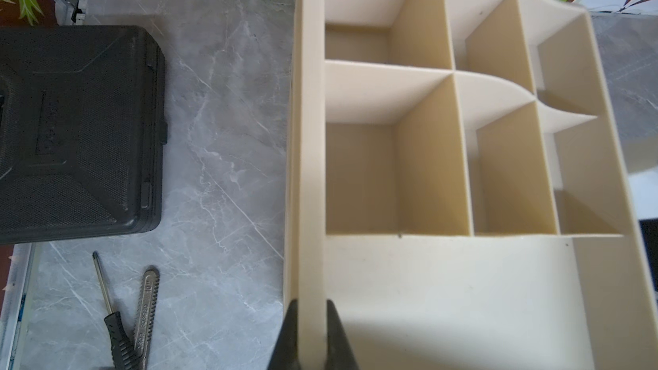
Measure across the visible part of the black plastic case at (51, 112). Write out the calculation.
Physical size ≈ 22.6 cm
Opposite edges: (49, 28), (54, 240)
Apparent size = √((54 − 49)² + (240 − 28)²) = 212 px
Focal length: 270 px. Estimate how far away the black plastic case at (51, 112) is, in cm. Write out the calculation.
Depth = focal length × physical size / apparent size = 270 × 22.6 / 212 = 28.8 cm
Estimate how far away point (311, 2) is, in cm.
9.6
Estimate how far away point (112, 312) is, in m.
0.312
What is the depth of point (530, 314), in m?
0.151
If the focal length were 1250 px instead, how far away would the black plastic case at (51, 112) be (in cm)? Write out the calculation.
Depth = focal length × physical size / apparent size = 1250 × 22.6 / 212 = 133.3 cm
